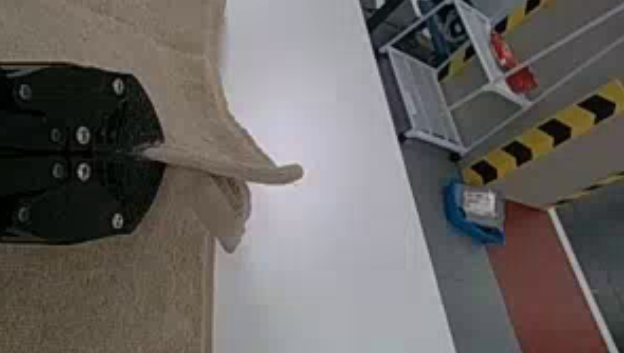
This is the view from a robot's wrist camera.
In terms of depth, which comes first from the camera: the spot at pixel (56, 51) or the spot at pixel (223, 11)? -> The spot at pixel (56, 51) is nearer.
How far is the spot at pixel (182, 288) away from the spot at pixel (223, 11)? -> Just about 26.4 centimeters.
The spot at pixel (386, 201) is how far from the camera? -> Roughly 47.5 centimeters from the viewpoint.
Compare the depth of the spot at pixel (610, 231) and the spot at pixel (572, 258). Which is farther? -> Farther: the spot at pixel (610, 231)
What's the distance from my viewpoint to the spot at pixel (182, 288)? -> 28.7 centimeters or so.
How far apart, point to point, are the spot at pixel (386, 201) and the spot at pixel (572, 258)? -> 272.9 centimeters
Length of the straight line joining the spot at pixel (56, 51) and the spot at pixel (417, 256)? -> approx 36.0 centimeters
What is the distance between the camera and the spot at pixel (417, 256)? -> It's roughly 46.4 centimeters from the lens.
